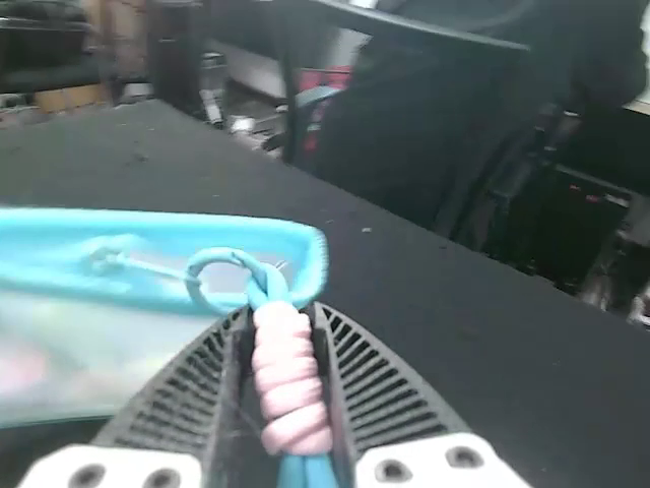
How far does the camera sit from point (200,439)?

8.0 centimeters

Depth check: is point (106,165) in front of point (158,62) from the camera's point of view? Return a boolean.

True

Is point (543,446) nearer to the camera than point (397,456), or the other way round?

Point (397,456)

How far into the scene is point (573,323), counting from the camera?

38.7 centimeters

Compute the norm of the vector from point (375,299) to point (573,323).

16.6 centimeters

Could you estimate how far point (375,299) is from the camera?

39.2 centimeters

